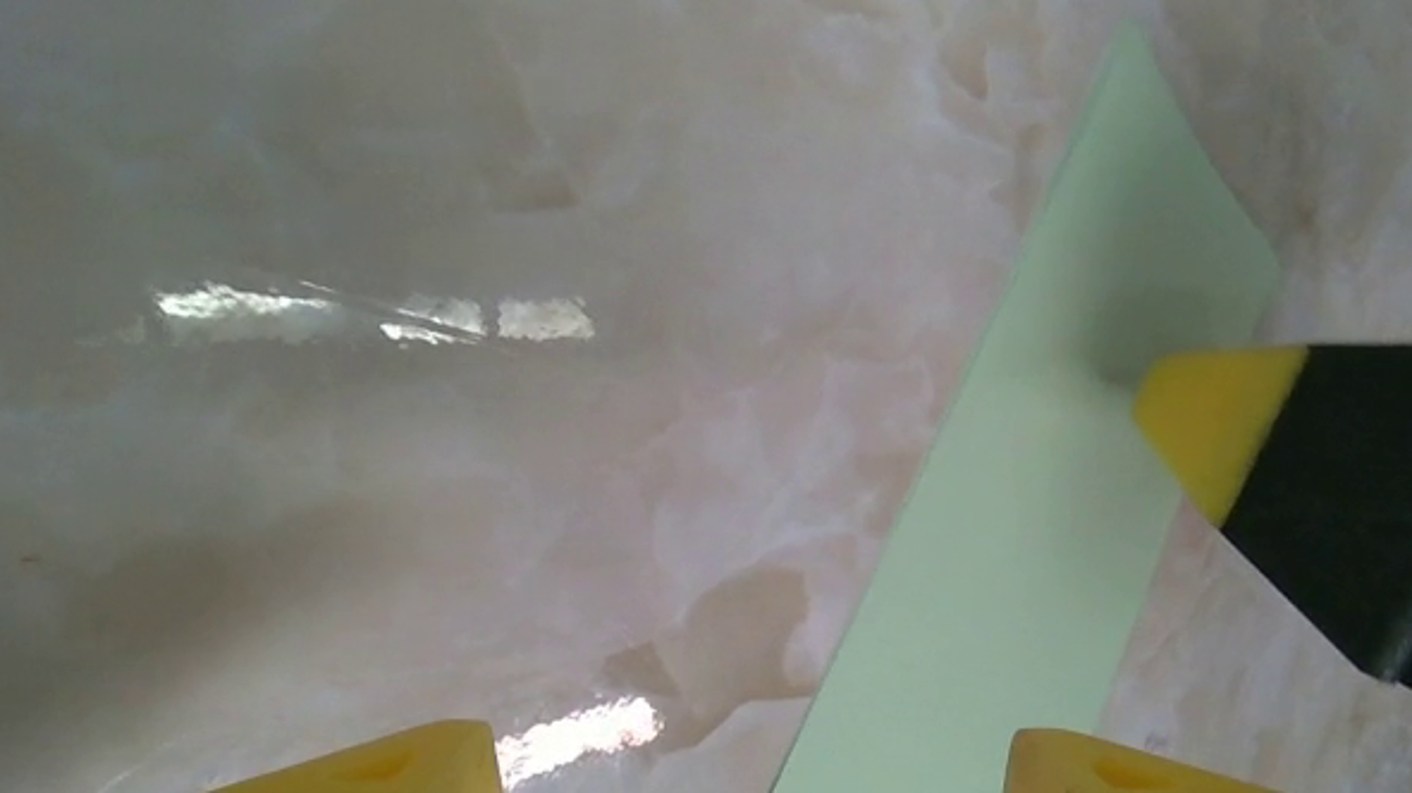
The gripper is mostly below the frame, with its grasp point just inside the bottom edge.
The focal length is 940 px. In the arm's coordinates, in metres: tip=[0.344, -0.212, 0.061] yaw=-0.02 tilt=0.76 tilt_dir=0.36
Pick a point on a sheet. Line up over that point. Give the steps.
Sheet: pixel (1026, 564)
Spot straight below the gripper: (521, 624)
Gap right in the picture ≈ 0.115 m
Gap up in the picture ≈ -0.016 m (measured parallel to the ground, though from here the point appears above the landing spot)
Picture right, in the arm's axes = (cos(yaw), sin(yaw)) = (cos(-0.02), sin(-0.02)) = (1.000, -0.020)
Picture up, in the arm's axes = (-sin(yaw), cos(yaw)) = (0.020, 1.000)
Move = gap right * picture right + gap up * picture up = 0.115 * (1.000, -0.020) + (-0.016) * (0.020, 1.000) = (0.115, -0.018) m
Goal = tip + move = (0.344, -0.212) + (0.115, -0.018) = (0.459, -0.230) m
Length of the move = sqrt(0.115^2 + (-0.018)^2) = 0.116 m
Lined up already (within 0.02 m)? 0.116 >= 0.02, so no
